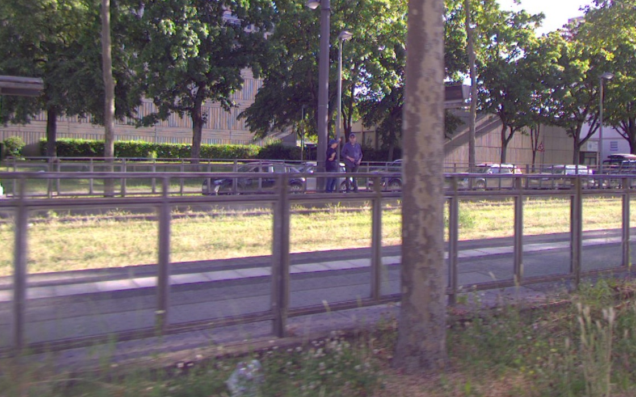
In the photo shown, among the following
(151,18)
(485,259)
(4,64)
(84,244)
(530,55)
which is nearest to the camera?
(485,259)

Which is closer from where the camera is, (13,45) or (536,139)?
(13,45)

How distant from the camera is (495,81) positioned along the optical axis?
3640 centimetres

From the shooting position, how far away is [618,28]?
25842 mm

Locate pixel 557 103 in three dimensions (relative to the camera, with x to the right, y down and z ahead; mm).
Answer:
(19464, -7389, 44652)

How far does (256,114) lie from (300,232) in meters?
32.8

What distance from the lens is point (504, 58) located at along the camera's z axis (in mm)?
44574

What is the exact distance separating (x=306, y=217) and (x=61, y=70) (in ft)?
86.1

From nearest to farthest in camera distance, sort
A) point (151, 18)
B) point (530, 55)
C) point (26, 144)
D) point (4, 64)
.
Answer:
point (151, 18), point (4, 64), point (530, 55), point (26, 144)

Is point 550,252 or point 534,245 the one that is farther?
point 534,245

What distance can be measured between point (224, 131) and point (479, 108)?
2308cm

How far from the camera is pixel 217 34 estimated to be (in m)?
31.2

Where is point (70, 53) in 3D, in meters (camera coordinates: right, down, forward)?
(-14.95, -8.45, 33.34)

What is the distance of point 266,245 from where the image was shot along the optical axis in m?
8.35

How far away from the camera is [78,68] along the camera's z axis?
31543mm

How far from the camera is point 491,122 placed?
172ft

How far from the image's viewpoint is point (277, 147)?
5341 cm

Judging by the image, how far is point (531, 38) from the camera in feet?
130

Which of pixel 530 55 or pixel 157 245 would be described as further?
pixel 530 55

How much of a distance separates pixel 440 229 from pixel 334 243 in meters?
5.29

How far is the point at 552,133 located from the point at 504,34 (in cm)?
2389

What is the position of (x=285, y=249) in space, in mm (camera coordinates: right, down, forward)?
(-466, 692, 8030)

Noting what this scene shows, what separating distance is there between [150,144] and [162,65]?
20.4 metres
